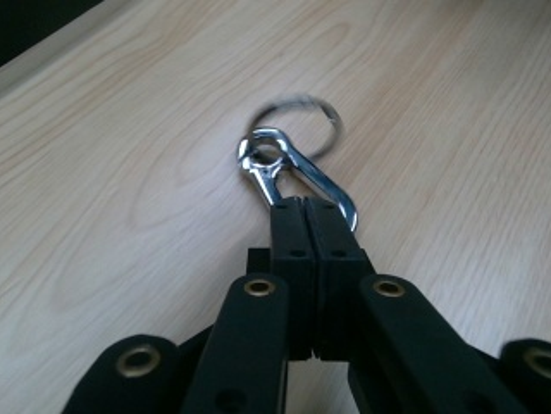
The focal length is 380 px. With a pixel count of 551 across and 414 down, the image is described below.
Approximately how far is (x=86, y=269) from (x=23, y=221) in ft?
0.092

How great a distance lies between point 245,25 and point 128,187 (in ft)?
0.293

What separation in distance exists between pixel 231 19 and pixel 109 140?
0.077m

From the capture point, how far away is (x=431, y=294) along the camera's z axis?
11.0 cm

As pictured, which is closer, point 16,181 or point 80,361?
point 80,361

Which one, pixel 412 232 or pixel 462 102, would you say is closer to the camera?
pixel 412 232

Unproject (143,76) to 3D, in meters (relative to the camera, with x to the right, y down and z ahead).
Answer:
(-0.051, -0.051, 0.144)

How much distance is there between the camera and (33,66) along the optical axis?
14.4cm

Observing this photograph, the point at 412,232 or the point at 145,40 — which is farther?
the point at 145,40

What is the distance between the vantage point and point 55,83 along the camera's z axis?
0.462ft

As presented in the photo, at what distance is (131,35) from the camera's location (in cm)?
15.5

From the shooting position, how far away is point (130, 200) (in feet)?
0.391

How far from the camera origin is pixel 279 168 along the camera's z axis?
0.385 ft

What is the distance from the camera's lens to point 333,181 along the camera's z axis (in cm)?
11.9

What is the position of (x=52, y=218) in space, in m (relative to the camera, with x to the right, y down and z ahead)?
(-0.070, 0.004, 0.115)

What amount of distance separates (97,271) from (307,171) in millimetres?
69

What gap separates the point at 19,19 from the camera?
0.139m

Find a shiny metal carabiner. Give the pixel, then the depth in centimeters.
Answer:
[291, 173], 12.1 centimeters
